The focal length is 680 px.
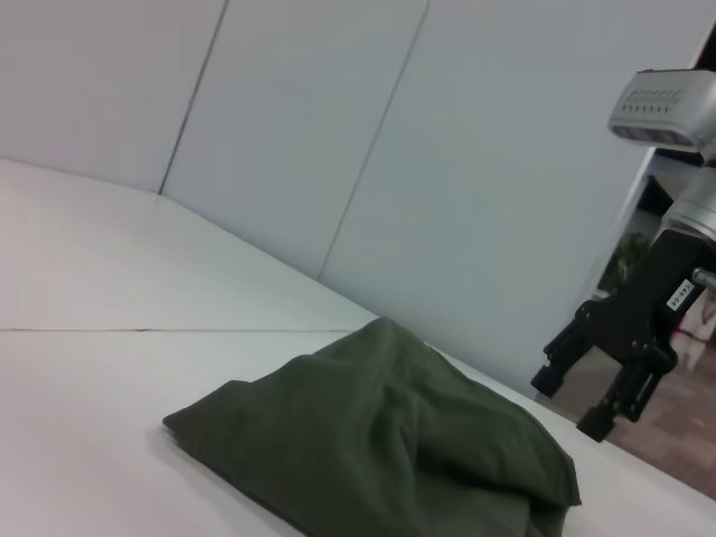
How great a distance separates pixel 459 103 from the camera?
0.997 metres

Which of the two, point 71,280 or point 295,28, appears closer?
point 71,280

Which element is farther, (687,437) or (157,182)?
(687,437)

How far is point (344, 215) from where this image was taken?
1.095 metres

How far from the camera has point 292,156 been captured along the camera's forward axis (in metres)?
1.149

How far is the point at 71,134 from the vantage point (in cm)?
111.7

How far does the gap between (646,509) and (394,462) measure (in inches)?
14.14

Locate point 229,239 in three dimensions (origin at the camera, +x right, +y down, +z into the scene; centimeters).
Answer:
(-20.4, -5.6, 114.7)

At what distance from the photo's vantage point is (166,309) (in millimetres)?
672

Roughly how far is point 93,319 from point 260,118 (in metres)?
0.687

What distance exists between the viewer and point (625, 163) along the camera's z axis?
875 millimetres

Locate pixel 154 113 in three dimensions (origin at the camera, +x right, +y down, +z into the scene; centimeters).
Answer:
(-34.6, -28.2, 121.0)

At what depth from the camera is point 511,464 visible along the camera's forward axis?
1.463 ft

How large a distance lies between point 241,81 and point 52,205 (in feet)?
1.449

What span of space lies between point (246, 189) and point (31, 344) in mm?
740

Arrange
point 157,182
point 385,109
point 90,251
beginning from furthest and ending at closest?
point 157,182 > point 385,109 > point 90,251

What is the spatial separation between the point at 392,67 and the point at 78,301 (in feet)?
2.111

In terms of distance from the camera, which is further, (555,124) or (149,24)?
(149,24)

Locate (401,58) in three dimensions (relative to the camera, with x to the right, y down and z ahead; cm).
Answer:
(7.7, -32.9, 104.8)

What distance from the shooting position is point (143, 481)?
37.6 centimetres

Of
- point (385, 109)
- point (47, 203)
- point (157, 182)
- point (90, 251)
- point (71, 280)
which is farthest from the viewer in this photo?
point (157, 182)

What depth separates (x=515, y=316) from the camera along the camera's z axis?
94.2 centimetres

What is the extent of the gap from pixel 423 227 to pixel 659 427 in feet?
12.963
